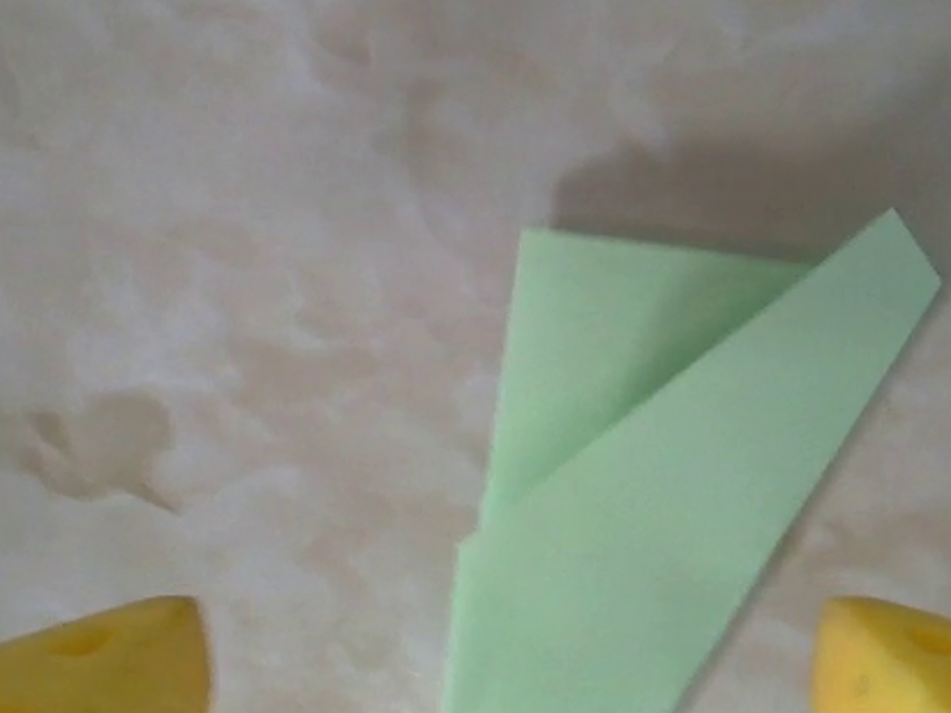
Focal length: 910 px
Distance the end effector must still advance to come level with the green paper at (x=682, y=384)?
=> About 8.1 centimetres.
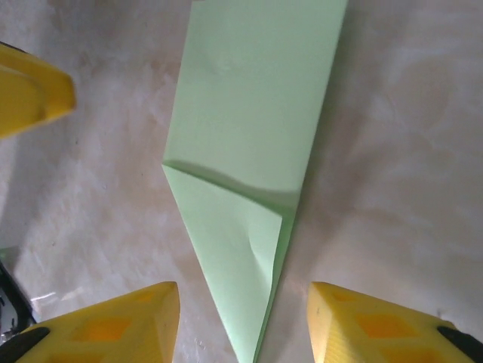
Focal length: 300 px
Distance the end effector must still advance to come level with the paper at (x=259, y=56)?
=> About 9.8 centimetres.
